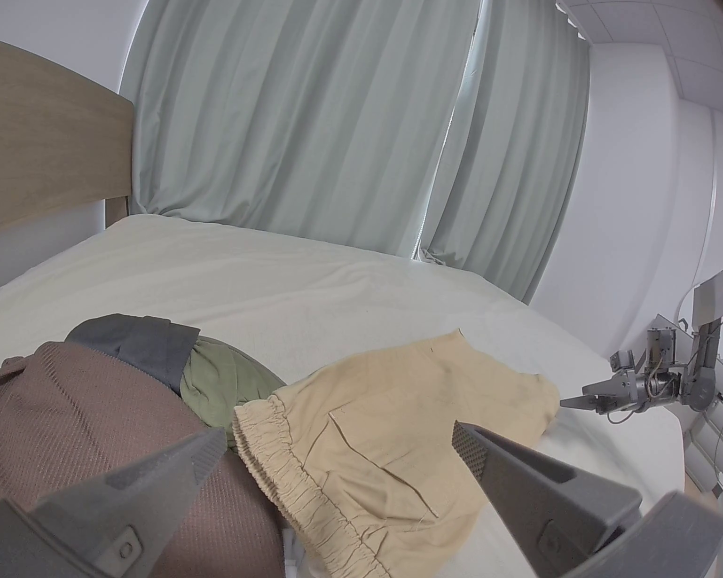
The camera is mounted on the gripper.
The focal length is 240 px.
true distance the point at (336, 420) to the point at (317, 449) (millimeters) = 33
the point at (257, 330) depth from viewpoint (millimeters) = 330
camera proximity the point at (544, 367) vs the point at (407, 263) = point at (544, 367)
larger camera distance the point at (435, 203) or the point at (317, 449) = point at (435, 203)
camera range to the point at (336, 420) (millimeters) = 185
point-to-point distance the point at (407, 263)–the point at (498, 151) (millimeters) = 915
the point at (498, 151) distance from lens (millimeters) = 1270
